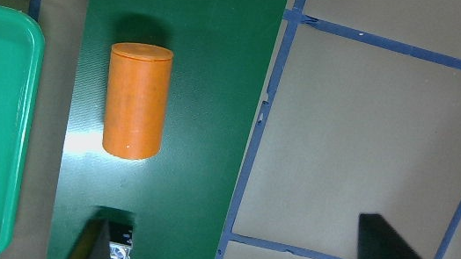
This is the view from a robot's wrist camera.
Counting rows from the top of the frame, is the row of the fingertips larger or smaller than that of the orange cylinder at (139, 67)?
Larger.
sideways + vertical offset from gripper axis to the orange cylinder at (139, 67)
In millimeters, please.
56 millimetres left, then 55 millimetres up.
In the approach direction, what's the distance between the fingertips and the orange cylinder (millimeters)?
133 millimetres.
